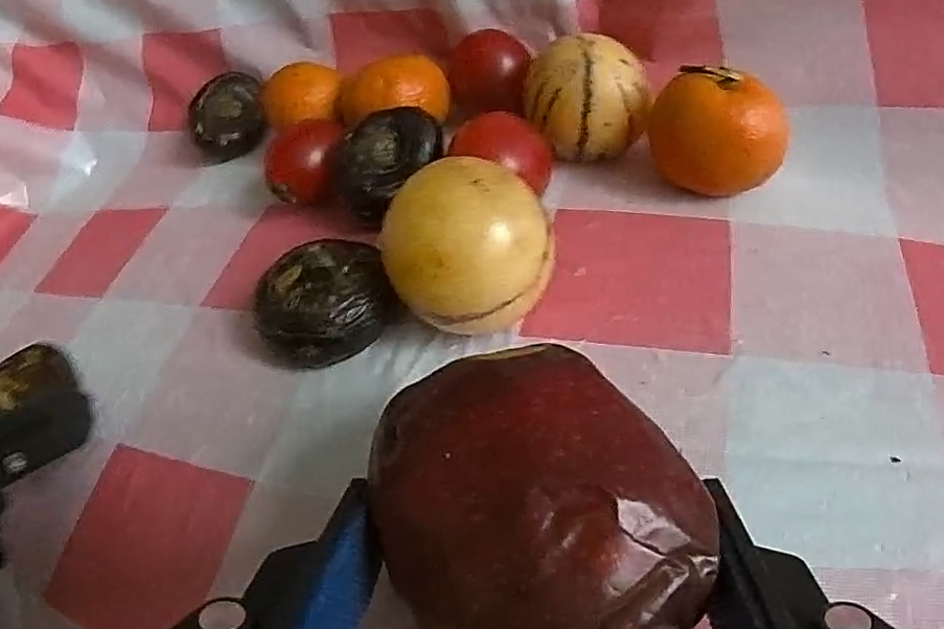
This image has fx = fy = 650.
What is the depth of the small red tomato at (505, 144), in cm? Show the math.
True size ≈ 3.0 cm
Edge pixels: (462, 125), (552, 166)
Size in pixels = √((552 - 462)² + (166 - 125)²) = 99 px
Depth = focal length × true size / size in pixels = 650 × 3.0 / 99 = 19.7 cm
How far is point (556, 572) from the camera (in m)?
0.081
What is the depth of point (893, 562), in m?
0.118
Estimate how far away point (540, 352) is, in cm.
11.0
